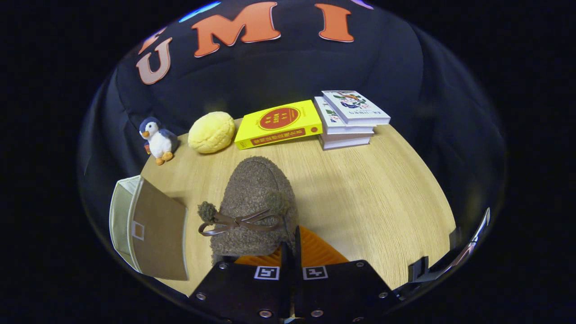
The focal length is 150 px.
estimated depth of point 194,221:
29.5 cm
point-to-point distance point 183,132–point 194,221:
66.7 cm
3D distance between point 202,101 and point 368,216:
81.9 cm
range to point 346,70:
46.8 cm
